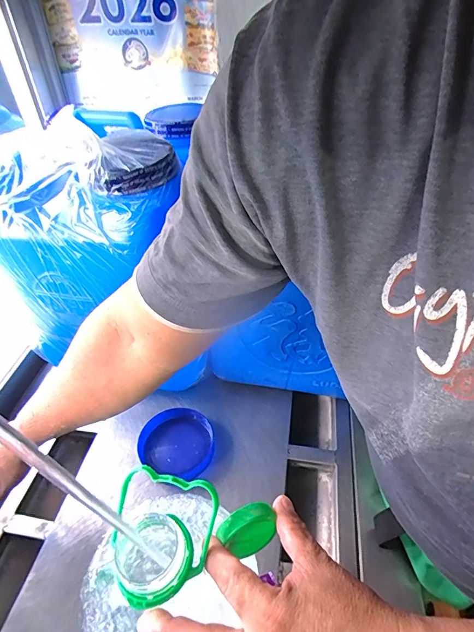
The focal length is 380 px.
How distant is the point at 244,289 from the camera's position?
27.4 cm

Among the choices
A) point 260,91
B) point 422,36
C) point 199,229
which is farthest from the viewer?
point 199,229

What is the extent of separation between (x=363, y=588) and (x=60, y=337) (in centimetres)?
60.0

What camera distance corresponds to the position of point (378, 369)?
0.279 metres

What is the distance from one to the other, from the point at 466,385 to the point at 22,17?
943 mm

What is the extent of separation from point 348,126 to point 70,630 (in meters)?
0.627

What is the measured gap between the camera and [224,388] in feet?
2.394

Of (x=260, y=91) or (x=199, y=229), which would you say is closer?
(x=260, y=91)

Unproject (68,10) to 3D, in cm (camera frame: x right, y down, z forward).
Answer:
(-32.9, -59.8, 73.9)

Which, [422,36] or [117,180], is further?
[117,180]

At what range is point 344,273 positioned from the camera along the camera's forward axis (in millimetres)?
230

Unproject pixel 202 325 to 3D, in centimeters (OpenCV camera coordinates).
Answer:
(-2.7, 0.8, 30.3)

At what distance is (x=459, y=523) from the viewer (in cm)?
27.2

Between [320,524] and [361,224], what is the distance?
538 millimetres

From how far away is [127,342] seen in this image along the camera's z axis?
0.354 m

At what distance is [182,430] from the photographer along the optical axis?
2.185 feet

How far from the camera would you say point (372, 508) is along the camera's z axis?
0.585 m

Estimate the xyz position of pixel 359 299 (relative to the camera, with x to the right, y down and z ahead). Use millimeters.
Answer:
(79, -10, 245)

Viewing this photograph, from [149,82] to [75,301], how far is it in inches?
19.69

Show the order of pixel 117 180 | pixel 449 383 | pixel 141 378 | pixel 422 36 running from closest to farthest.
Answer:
pixel 422 36
pixel 449 383
pixel 141 378
pixel 117 180

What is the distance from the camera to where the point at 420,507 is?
0.288 metres

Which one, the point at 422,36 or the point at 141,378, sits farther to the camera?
the point at 141,378

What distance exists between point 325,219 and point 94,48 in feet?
2.695
